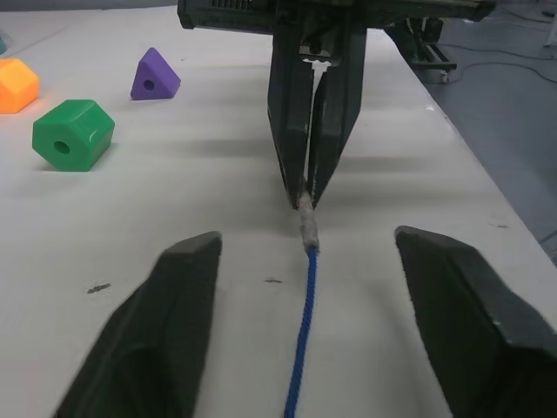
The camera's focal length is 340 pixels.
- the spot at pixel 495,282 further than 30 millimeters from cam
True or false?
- true
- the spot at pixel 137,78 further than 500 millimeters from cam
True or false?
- false
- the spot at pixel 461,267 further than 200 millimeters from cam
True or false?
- false
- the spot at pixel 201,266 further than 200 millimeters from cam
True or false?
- false
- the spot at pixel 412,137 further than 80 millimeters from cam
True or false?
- true
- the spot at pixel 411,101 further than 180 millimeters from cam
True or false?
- true
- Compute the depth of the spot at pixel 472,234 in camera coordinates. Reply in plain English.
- Measured from the camera, the spot at pixel 472,234 is 140 millimeters away.
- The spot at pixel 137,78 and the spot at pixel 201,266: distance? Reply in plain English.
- Taking depth into account, the spot at pixel 137,78 and the spot at pixel 201,266 are 211 millimeters apart.
